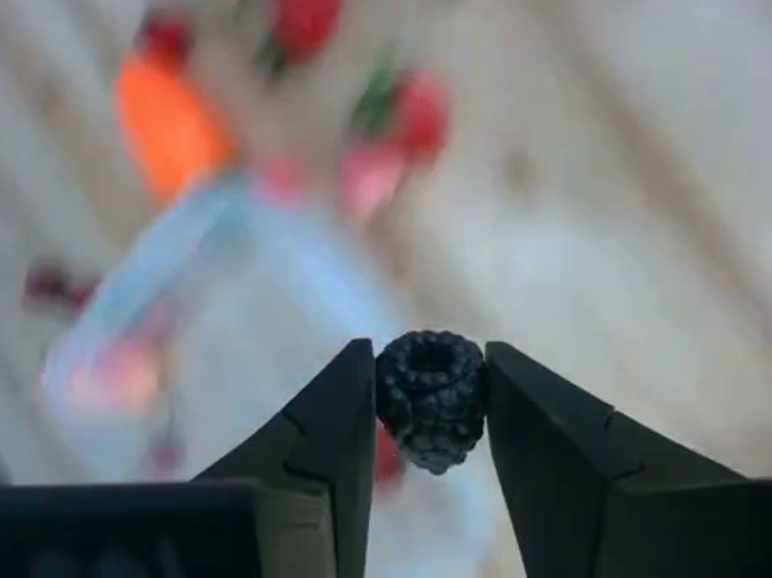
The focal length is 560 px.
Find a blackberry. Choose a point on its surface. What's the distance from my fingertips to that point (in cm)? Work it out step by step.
Where the fingertips would meet: at (443, 368), depth ≈ 10.9 cm
Blackberry: at (431, 398), depth ≈ 9.4 cm
Forward = object depth − fingertip depth = 9.4 − 10.9 = -1.5 cm
Right of the fingertips ≈ -0.3 cm
Down from the fingertips ≈ 0.3 cm
Total distance = √(forward² + right² + down²) = √((-1.5)² + (-0.3)² + 0.3²) = 1.6 cm
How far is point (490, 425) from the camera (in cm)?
9.9
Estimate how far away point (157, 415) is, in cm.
34.7
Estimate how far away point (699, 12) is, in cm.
19.8
